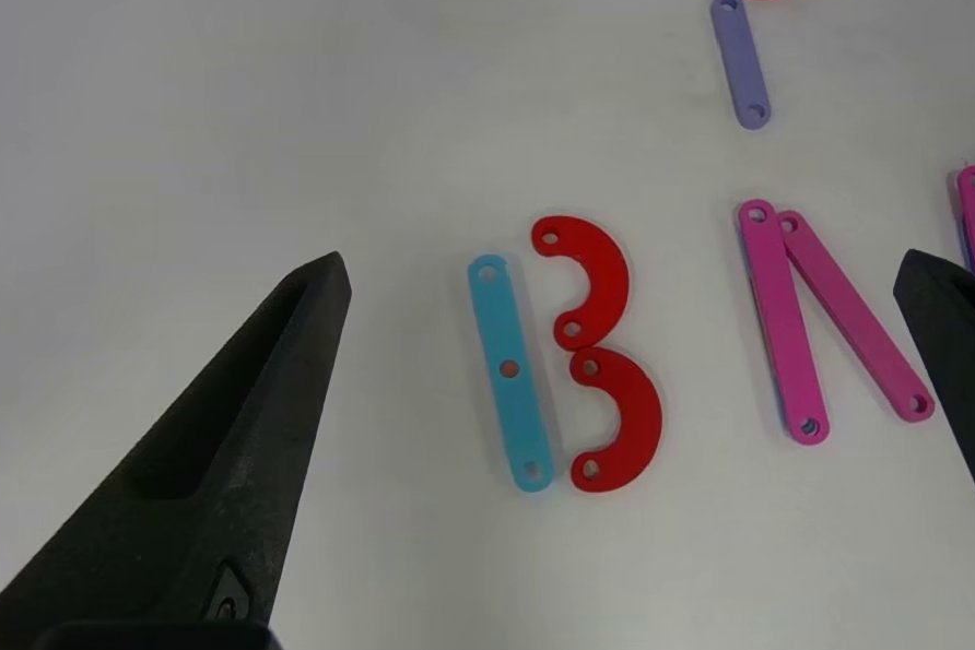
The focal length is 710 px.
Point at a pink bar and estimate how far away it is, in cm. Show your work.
Pixel: (813, 262)
Opposite edges: (781, 213), (924, 419)
Span in pixels = √((924 − 781)² + (419 − 213)²) = 251 px
True span ≈ 12.9 cm
Distance from the camera = focal length × true span / span in pixels = 710 × 12.9 / 251 = 36.5 cm
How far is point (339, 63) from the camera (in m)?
0.404
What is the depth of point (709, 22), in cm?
41.9
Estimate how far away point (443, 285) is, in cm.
36.9
